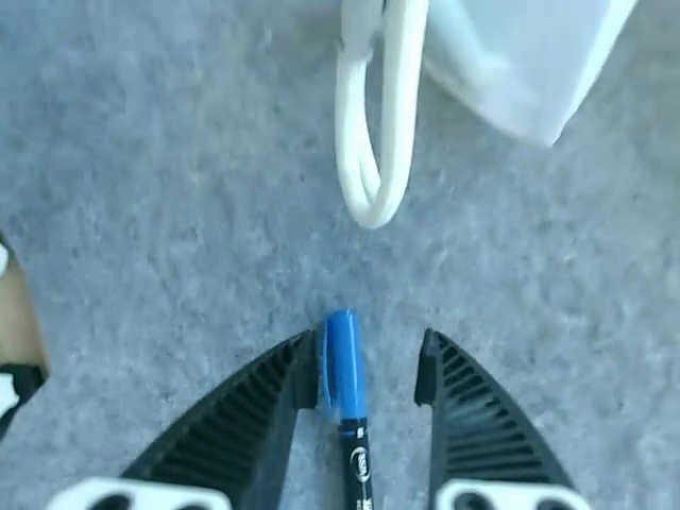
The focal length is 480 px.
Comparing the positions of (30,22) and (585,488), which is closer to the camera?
(585,488)

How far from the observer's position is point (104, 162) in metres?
0.198

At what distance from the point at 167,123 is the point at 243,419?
0.509 ft

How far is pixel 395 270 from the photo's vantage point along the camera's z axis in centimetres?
20.4

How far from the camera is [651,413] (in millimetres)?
203

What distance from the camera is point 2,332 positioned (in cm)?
17.3

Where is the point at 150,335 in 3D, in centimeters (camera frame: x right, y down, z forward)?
(-7.6, 3.0, 18.2)

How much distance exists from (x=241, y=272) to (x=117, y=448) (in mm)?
76

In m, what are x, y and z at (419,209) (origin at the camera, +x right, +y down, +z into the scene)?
(0.030, -0.020, 0.214)

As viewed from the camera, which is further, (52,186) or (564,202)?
(564,202)

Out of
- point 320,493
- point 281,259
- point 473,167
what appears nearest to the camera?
point 320,493

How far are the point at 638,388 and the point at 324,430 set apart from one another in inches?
5.31

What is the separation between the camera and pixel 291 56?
0.227 metres

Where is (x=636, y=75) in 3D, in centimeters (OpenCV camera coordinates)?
(15.3, -9.6, 25.8)

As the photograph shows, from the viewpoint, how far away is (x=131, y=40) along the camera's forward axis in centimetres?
21.6

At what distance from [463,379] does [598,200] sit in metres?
0.161

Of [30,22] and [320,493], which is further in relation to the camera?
[30,22]

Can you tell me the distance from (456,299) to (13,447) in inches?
6.82

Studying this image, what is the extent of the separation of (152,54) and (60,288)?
0.110m

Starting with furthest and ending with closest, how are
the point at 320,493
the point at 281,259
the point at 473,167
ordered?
the point at 473,167
the point at 281,259
the point at 320,493

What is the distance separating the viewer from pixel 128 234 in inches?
7.52

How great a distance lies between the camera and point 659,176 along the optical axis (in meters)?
0.240

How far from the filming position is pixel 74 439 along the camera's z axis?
16.8 centimetres
